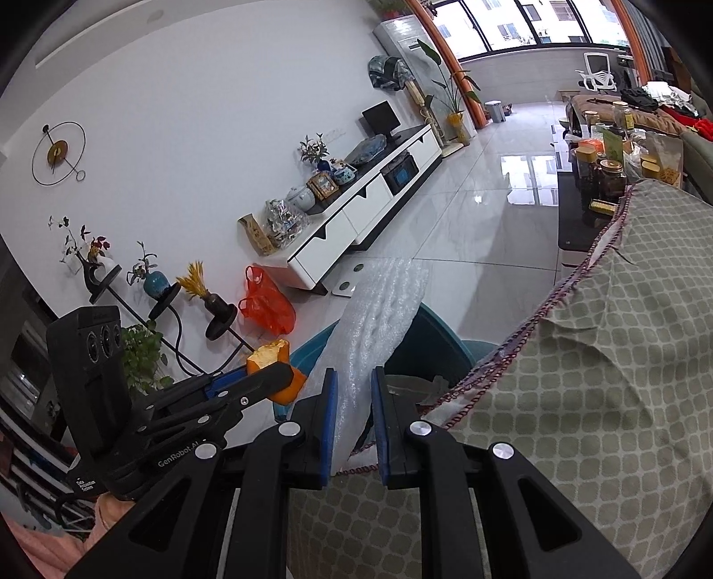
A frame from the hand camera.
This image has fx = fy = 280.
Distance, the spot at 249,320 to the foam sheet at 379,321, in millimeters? 1566 mm
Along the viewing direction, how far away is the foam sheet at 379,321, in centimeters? 14.3 cm
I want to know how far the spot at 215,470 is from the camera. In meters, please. 0.057 m
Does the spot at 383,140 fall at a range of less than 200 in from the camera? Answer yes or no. yes
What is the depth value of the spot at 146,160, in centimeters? 103.1 cm
